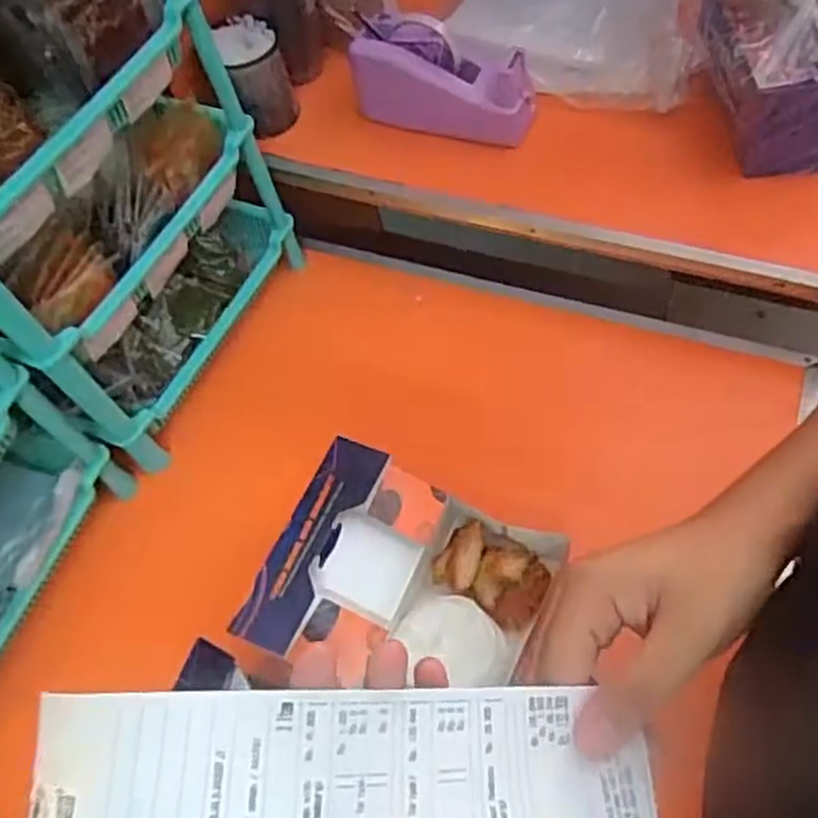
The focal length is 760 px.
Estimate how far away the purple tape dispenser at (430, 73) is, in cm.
82.1
